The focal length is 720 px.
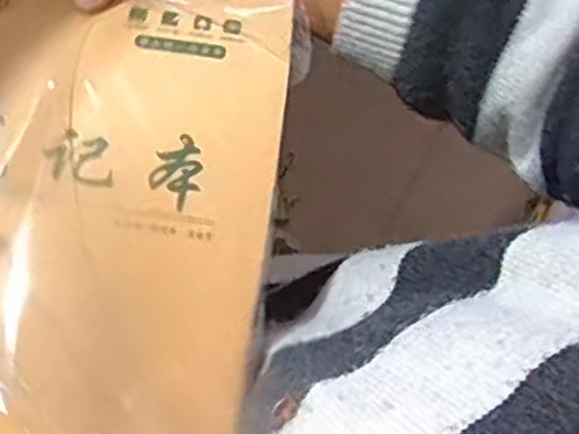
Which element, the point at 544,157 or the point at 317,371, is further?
the point at 544,157

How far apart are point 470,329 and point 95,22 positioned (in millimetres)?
204

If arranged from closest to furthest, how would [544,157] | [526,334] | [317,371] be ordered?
1. [526,334]
2. [317,371]
3. [544,157]

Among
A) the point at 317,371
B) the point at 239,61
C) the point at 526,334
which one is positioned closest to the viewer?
the point at 526,334

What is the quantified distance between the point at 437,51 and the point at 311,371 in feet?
0.560

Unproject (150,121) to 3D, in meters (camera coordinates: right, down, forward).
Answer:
(-0.063, -0.043, 0.314)

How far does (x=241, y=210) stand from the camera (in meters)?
0.321

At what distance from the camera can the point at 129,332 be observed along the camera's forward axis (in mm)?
310

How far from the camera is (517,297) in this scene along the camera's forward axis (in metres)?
0.287

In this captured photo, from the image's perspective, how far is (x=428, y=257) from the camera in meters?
0.337

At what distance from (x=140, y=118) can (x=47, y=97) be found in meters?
0.042

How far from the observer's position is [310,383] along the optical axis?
28.7 centimetres

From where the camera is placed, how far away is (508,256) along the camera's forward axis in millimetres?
296

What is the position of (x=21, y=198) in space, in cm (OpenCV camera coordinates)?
(-11.5, -0.8, 29.6)

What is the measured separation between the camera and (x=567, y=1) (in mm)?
341

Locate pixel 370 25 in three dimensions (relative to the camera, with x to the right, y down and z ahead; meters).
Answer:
(0.040, -0.098, 0.370)

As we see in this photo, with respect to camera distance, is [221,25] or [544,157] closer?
[221,25]

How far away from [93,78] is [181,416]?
0.155 metres

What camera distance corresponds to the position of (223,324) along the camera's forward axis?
1.051 ft

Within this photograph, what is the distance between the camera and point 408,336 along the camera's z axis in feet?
0.937

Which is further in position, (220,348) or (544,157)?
(544,157)

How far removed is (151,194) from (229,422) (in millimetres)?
106

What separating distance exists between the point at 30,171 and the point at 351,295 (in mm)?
167
